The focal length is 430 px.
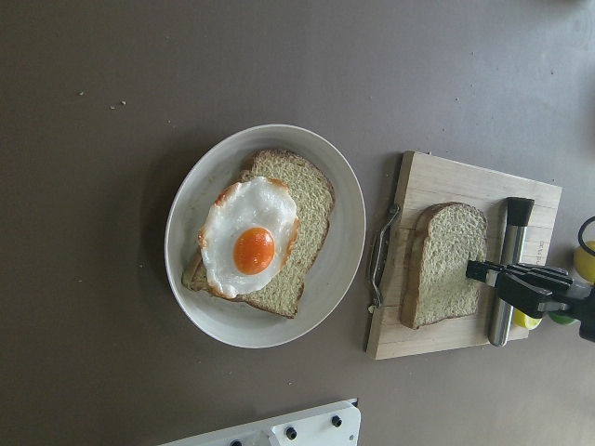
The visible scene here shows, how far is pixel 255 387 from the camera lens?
42.6 cm

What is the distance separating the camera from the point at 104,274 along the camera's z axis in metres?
0.33

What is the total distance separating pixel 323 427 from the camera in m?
0.47

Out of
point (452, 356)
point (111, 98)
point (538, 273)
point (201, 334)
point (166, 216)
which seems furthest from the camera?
point (452, 356)

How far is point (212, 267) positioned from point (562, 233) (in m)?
0.62

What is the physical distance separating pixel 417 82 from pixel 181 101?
0.873 feet

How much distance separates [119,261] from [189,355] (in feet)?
0.35

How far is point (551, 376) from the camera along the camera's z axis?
2.557 ft

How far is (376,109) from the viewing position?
44.9cm

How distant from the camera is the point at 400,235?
0.48 metres

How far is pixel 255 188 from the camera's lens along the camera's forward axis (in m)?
0.35

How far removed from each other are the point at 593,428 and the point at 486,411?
0.47m

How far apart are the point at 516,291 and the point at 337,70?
30.0 cm

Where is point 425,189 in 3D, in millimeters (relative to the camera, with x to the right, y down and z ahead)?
(144, -41, 488)

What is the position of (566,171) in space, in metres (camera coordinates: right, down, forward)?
(0.422, -0.085, 0.678)

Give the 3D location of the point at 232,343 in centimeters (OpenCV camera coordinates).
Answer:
(-5.6, 10.2, 37.4)

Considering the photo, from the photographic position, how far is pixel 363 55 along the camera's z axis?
1.401ft

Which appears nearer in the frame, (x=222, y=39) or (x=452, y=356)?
(x=222, y=39)

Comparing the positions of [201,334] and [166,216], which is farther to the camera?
[201,334]

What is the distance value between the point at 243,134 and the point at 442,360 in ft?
1.41

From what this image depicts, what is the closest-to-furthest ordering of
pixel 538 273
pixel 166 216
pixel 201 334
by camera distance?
pixel 166 216 → pixel 201 334 → pixel 538 273

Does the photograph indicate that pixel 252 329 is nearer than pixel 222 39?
No

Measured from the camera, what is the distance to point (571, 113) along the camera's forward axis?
656 mm
